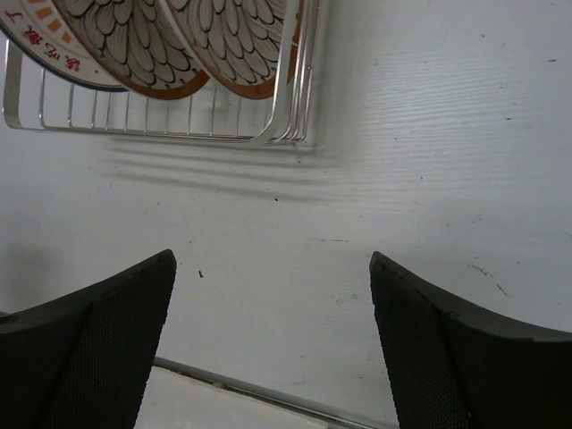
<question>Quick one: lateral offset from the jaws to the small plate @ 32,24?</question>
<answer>Around 20.7 centimetres to the left.</answer>
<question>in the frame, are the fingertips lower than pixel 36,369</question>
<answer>No.</answer>
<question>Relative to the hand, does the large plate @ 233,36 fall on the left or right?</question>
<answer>The answer is left.</answer>
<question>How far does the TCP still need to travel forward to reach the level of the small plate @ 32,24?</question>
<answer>Looks like 22.6 centimetres.</answer>
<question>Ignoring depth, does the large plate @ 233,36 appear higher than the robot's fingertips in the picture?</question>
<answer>Yes.</answer>
